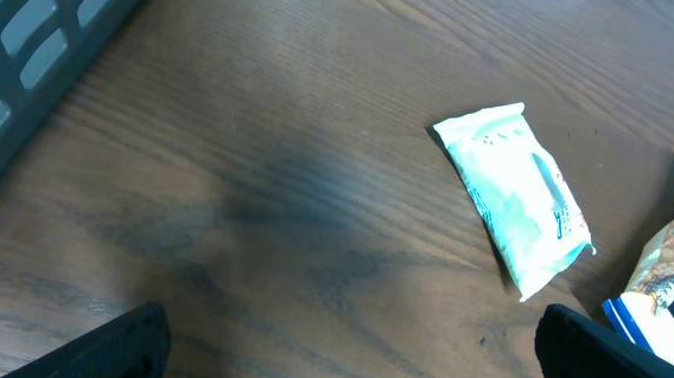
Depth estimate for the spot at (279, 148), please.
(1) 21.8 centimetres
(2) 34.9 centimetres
(1) 21.8 centimetres
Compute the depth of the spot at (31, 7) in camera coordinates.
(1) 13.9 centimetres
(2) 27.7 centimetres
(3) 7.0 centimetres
(1) 13.9 centimetres
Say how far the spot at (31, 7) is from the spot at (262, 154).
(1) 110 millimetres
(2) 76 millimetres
(1) 110 millimetres
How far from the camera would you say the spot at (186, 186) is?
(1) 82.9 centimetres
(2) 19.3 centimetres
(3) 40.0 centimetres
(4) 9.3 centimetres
(2) 19.3 centimetres
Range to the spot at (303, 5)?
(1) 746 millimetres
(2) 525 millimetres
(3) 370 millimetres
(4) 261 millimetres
(4) 261 millimetres
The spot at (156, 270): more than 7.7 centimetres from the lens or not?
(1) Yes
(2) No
(1) Yes
